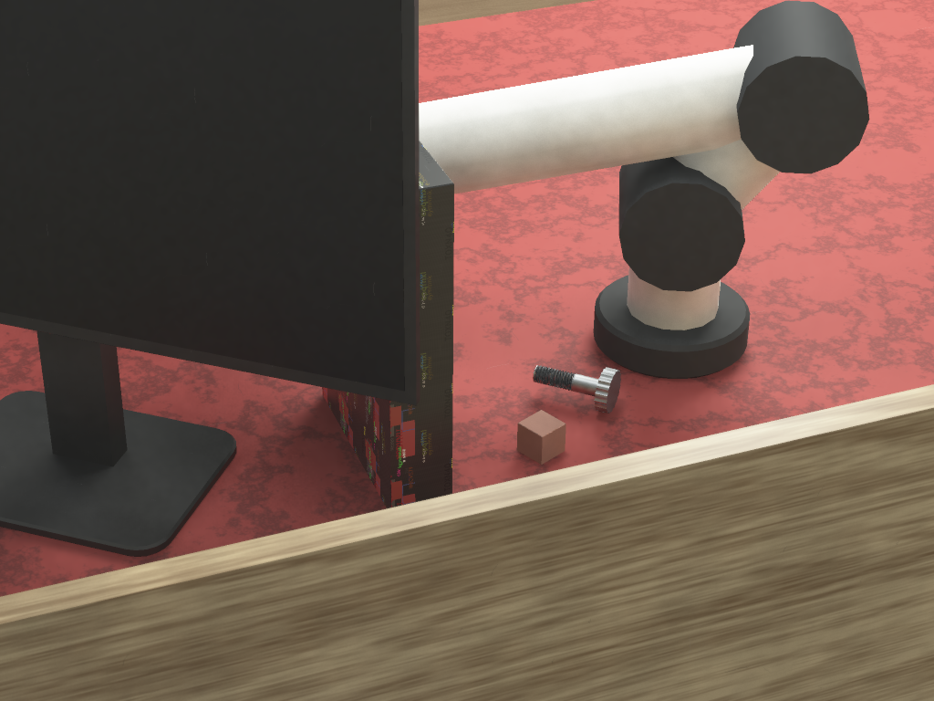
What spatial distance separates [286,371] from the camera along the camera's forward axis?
1445 mm

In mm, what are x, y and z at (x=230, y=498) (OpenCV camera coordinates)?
(-190, 119, 1549)

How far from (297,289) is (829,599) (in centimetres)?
47.6

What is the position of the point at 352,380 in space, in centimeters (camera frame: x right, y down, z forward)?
(-8.5, 2.2, 142.9)

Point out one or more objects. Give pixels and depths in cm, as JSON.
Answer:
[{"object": "bolt", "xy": [584, 384], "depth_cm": 165.1}]

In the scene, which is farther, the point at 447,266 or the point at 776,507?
the point at 447,266

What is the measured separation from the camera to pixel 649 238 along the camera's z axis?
5.374 feet

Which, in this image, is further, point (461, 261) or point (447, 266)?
point (461, 261)

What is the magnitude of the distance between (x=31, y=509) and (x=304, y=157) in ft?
1.278

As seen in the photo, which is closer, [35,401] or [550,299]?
[35,401]

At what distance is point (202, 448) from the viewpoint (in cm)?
159.0

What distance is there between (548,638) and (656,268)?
0.656m

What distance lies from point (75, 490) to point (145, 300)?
0.187m

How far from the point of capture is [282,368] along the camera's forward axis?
144.5cm

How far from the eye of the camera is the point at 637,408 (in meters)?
1.663

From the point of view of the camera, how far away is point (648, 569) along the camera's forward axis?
1.050 m

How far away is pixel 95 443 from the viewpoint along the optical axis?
1.560 metres

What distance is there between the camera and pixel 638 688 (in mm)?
1097
